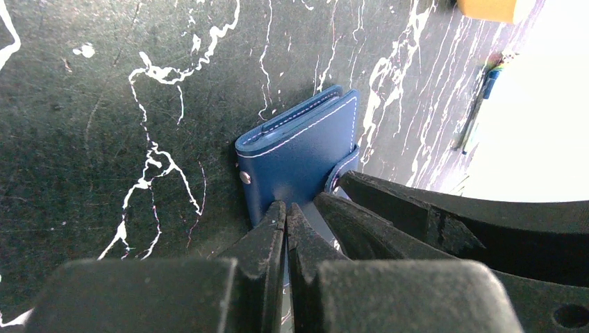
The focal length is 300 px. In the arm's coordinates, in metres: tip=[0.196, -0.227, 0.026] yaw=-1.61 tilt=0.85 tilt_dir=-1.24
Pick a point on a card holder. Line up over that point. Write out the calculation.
Card holder: pixel (297, 152)
Going straight down, the gripper lands at: (264, 192)
Offset right in the picture ≈ 0.009 m
Offset up in the picture ≈ 0.026 m
Picture right, in the arm's axes = (cos(yaw), sin(yaw)) = (cos(-1.61), sin(-1.61)) = (-0.039, -0.999)
Picture up, in the arm's axes = (-sin(yaw), cos(yaw)) = (0.999, -0.039)
Move = offset right * picture right + offset up * picture up = 0.009 * (-0.039, -0.999) + 0.026 * (0.999, -0.039) = (0.026, -0.010) m
New position = tip + move = (0.196, -0.227) + (0.026, -0.010) = (0.222, -0.237) m
Length of the move = sqrt(0.026^2 + (-0.010)^2) = 0.028 m
Already lined up (within 0.02 m)? 0.028 >= 0.02, so no
